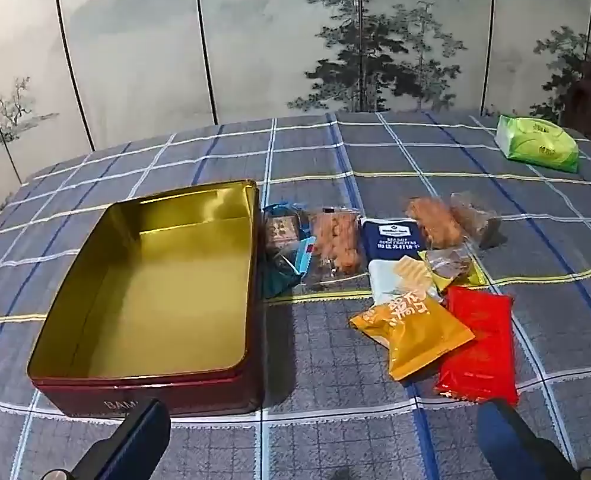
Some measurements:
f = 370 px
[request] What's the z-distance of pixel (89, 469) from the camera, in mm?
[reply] 63 millimeters.
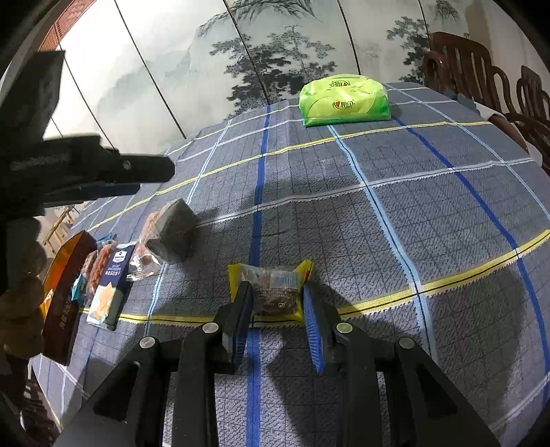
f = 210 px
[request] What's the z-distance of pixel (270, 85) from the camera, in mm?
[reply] 826 millimeters.
